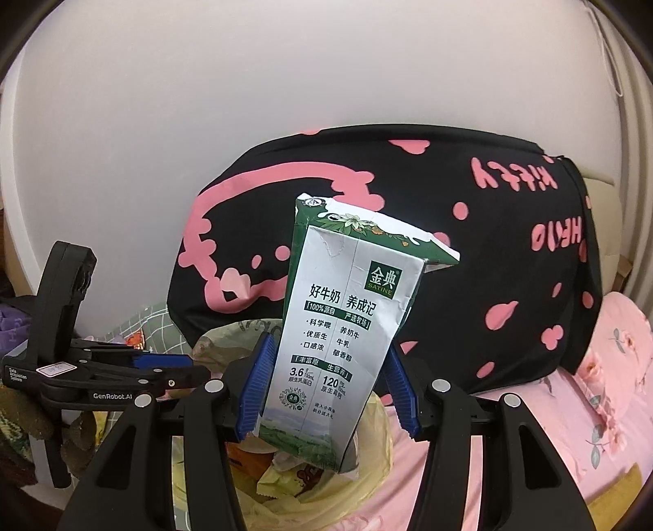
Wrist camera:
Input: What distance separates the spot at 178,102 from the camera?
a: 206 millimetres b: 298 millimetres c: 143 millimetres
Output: b: 298 millimetres
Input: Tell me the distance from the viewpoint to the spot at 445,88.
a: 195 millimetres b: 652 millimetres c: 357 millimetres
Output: c: 357 millimetres
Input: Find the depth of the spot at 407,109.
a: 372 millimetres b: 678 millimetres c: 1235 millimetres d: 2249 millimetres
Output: a: 372 millimetres
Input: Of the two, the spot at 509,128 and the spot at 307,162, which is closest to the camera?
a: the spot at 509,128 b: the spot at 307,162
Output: b: the spot at 307,162
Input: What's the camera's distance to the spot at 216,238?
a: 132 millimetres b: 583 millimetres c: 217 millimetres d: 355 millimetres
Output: d: 355 millimetres
